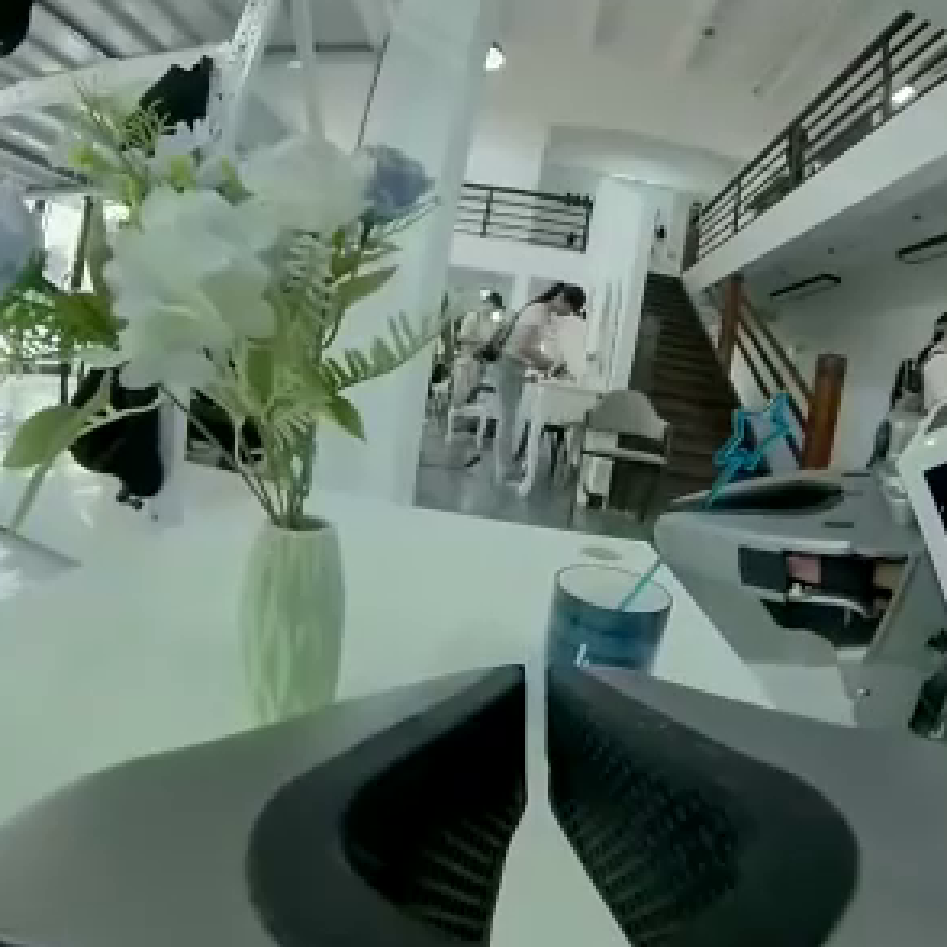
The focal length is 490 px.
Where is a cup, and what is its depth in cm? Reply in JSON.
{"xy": [610, 620], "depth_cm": 28.2}
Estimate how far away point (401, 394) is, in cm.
111.1
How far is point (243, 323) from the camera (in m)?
0.146
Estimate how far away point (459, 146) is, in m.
1.153
